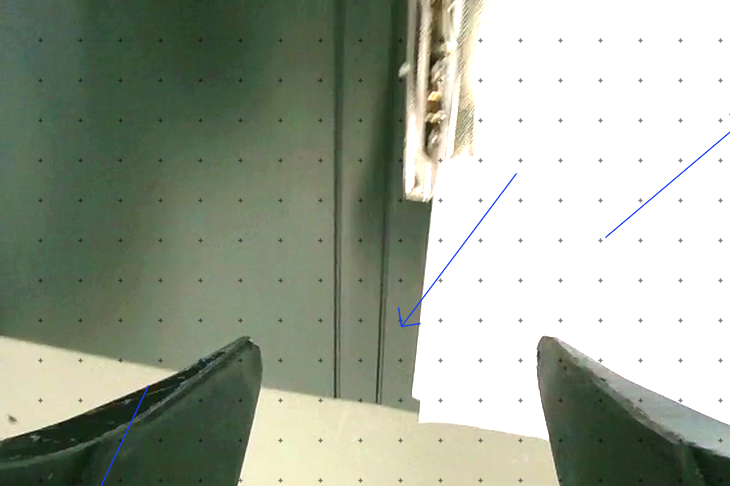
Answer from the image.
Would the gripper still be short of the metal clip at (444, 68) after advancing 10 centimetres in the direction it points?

No

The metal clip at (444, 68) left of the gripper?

No

